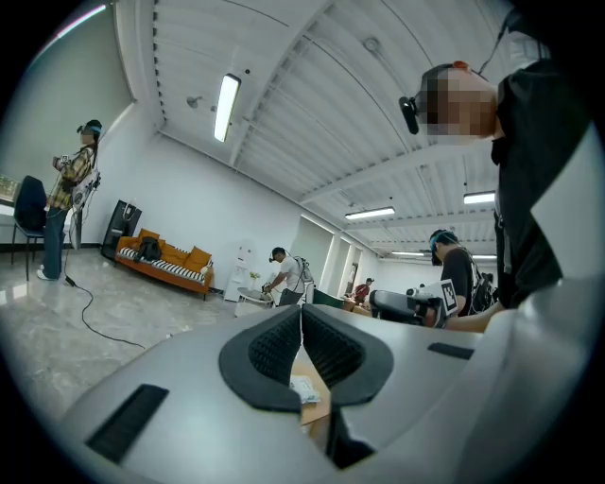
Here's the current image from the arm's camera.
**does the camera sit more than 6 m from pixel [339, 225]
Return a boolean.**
false

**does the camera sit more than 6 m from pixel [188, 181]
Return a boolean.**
false

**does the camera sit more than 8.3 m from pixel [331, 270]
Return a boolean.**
false

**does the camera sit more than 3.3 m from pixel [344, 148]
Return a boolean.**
false

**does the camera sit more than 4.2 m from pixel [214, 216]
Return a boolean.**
false

